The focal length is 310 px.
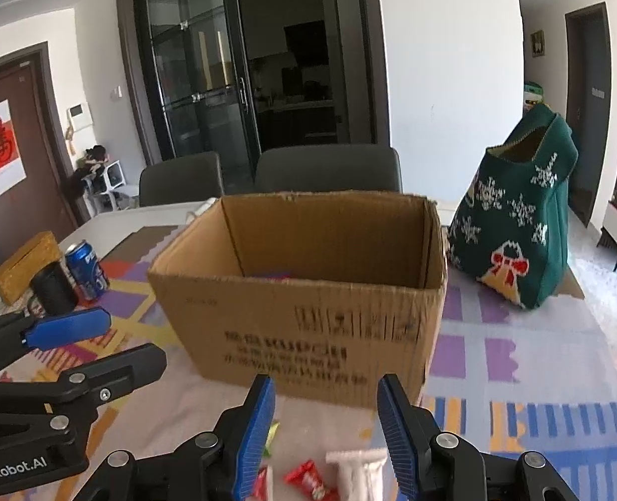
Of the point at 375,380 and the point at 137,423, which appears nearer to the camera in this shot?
the point at 375,380

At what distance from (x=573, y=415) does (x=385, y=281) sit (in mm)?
265

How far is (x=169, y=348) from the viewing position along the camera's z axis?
0.358 meters

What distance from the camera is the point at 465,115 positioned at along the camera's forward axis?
1122mm

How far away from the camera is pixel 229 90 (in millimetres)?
1551

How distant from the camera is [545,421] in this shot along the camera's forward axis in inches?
7.70

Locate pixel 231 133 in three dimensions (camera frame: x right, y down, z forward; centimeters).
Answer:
(-45.4, -70.2, 170.2)

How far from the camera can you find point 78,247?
45.0cm

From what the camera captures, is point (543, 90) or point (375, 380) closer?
point (375, 380)

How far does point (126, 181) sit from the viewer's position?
1972mm

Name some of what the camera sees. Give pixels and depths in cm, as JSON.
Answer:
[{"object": "cardboard box", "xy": [306, 315], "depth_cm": 20.0}]

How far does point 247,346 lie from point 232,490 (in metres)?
0.193

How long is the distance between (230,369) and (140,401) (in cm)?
13.6

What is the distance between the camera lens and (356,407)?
25.8 cm

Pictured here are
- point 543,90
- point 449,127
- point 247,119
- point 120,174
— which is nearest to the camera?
point 449,127

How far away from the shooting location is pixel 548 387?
225 mm

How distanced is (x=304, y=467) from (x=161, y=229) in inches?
26.70

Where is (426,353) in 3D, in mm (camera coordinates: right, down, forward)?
(80, 68, 190)
